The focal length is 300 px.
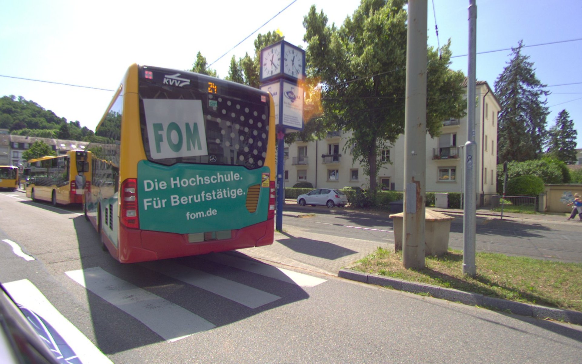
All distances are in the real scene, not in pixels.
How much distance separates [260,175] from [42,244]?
5.71m

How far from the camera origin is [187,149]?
4431 mm

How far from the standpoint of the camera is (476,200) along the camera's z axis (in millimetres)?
4428

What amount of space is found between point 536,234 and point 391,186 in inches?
782

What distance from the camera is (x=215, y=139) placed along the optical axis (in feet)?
15.4

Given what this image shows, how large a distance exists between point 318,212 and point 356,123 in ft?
19.0

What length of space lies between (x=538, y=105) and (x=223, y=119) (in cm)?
4634

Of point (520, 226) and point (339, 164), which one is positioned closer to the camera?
point (520, 226)

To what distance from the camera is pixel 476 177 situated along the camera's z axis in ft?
14.5

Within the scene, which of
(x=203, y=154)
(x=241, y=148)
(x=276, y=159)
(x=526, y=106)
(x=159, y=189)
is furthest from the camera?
(x=526, y=106)

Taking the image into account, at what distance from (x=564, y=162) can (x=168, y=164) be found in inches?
2318

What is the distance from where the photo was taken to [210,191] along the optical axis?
4611 millimetres

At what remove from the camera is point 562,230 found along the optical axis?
1238cm

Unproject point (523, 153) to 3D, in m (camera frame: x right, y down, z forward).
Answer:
(29.30, -3.31, 37.38)

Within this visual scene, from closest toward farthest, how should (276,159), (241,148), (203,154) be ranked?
(203,154) → (241,148) → (276,159)

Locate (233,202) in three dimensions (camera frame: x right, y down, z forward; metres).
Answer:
(-0.85, 0.33, 4.81)

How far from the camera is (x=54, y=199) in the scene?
17.4 meters

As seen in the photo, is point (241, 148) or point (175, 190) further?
point (241, 148)

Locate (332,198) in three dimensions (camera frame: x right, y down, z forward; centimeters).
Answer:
(321, 121, 2127)

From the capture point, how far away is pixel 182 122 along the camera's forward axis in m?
4.38

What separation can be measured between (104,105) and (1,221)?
890 centimetres

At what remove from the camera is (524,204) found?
2473cm

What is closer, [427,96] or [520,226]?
[427,96]
